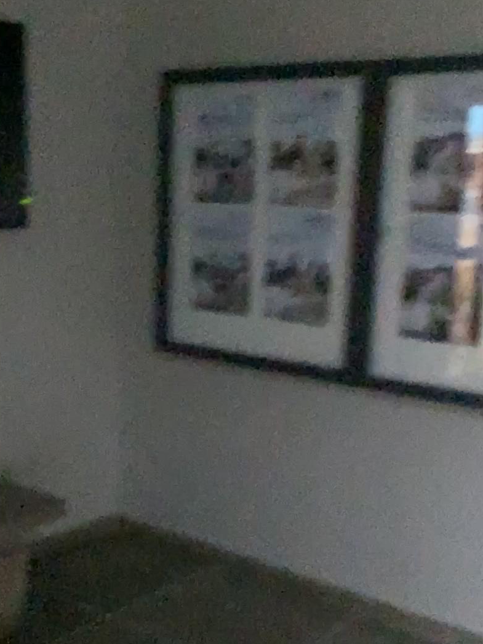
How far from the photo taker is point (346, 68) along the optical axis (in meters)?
3.57

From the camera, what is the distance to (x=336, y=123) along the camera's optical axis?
3.62 m

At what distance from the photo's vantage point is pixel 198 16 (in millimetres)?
3951

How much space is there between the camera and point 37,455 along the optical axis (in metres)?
4.04

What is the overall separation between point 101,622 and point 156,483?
93 centimetres

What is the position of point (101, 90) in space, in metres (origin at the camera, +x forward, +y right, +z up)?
(4.10, -0.57, 0.94)

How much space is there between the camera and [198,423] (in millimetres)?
4181

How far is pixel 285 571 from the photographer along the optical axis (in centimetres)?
397

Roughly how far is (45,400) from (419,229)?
1652 mm

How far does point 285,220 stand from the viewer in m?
3.81

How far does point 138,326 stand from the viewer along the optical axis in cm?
435

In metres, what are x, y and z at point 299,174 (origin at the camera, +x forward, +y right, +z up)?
(3.75, 0.22, 0.55)

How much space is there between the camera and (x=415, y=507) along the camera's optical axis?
3582mm

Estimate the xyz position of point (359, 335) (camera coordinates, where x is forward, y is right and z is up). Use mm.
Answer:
(3657, 431, -52)

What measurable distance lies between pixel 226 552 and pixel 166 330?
97 cm
